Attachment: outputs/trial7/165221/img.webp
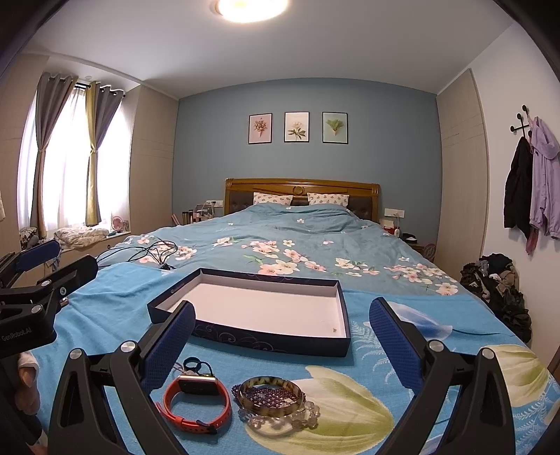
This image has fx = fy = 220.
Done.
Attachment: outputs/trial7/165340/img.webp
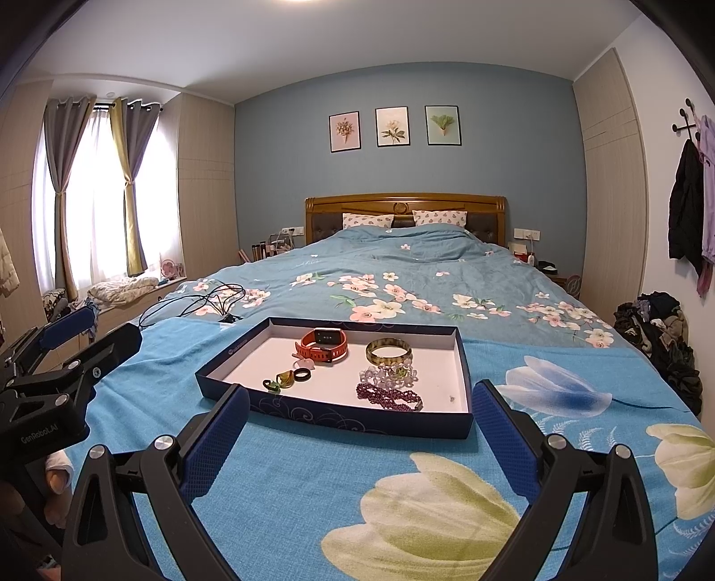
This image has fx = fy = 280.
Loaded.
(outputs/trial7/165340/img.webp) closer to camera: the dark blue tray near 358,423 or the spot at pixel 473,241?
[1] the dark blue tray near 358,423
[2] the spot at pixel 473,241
1
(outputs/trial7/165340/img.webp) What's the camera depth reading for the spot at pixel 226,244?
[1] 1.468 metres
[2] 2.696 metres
2
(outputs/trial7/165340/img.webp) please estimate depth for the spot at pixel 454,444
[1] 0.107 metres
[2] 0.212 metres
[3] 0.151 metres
2
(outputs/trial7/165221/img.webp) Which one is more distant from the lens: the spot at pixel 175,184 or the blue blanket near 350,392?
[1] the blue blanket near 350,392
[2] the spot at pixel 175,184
2
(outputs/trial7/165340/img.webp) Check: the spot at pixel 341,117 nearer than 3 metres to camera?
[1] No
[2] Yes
2
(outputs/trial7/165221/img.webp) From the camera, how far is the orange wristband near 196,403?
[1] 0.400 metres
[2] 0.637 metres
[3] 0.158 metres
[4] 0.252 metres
3
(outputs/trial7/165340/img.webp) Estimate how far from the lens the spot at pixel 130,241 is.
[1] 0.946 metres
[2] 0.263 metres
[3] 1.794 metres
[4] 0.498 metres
3
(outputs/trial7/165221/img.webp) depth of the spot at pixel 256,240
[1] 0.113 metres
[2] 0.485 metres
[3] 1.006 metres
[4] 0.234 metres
3
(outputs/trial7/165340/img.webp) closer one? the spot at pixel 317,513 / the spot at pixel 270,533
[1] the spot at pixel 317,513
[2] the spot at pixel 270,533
2
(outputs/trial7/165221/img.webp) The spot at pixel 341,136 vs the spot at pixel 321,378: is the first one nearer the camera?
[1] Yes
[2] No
2
